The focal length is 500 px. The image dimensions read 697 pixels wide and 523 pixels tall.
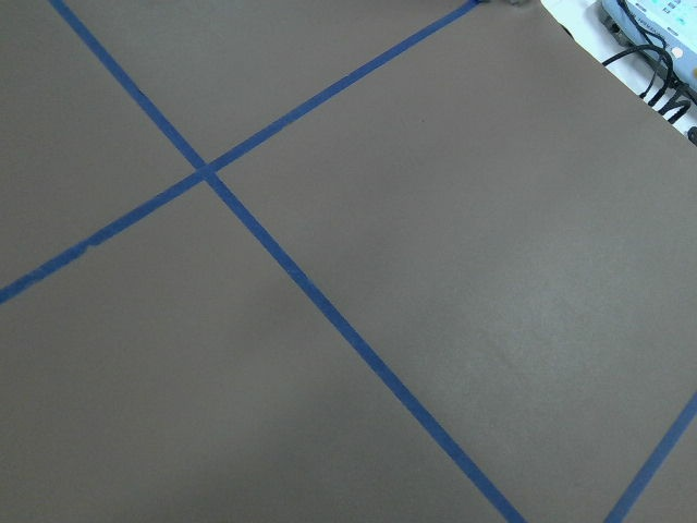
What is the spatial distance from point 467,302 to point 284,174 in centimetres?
18.0

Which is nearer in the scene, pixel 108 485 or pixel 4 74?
pixel 108 485

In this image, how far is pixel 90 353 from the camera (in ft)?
1.107

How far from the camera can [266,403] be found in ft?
1.129

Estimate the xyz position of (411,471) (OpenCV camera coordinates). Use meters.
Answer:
(0.042, 0.144, 0.344)

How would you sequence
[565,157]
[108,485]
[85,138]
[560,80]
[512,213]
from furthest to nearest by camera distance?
[560,80] → [565,157] → [512,213] → [85,138] → [108,485]

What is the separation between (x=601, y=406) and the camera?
0.384 m

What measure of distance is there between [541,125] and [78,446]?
0.461m

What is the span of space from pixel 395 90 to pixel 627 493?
376 millimetres

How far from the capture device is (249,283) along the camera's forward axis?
1.226ft

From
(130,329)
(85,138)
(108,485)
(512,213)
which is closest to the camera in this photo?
(108,485)

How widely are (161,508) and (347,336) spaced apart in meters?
0.162

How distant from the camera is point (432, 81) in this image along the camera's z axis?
1.570 ft

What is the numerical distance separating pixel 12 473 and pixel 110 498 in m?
0.061

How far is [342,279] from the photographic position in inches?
15.26

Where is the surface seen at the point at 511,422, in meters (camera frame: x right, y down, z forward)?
(0.118, 0.119, 0.368)

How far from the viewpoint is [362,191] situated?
16.53 inches

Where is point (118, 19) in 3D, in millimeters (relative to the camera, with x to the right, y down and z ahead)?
(-205, -213, 444)

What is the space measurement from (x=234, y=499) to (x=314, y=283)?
155 mm

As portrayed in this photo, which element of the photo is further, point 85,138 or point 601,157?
point 601,157

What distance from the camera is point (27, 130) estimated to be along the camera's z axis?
1.279ft

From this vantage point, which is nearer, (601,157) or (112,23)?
(112,23)

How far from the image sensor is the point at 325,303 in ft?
1.241
